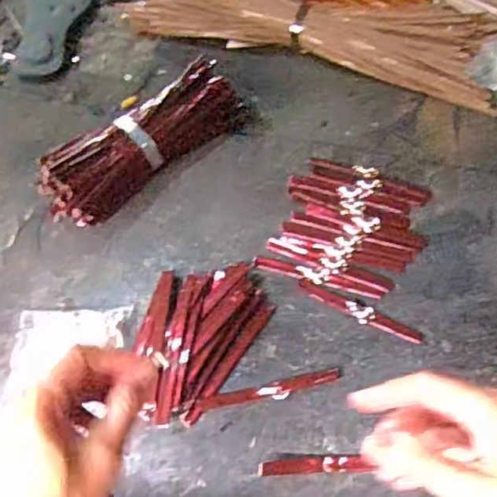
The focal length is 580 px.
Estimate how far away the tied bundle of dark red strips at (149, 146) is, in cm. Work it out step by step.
Edge pixels: (49, 203), (233, 87)
True size ≈ 26.3 cm
Apparent size = √((233 − 49)² + (203 − 87)²) = 218 px
Distance = focal length × true size / apparent size = 580 × 26.3 / 218 = 70.0 cm
